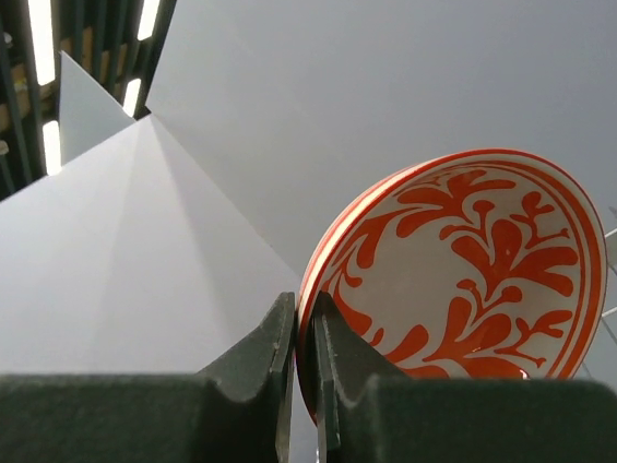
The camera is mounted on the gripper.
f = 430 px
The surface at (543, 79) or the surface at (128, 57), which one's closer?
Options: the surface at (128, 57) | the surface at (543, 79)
the surface at (543, 79)
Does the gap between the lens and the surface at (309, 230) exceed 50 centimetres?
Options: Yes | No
Yes
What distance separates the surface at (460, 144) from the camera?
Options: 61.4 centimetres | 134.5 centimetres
61.4 centimetres
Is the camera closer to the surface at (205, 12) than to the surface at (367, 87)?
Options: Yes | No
No
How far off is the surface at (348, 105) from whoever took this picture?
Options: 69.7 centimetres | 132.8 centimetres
69.7 centimetres
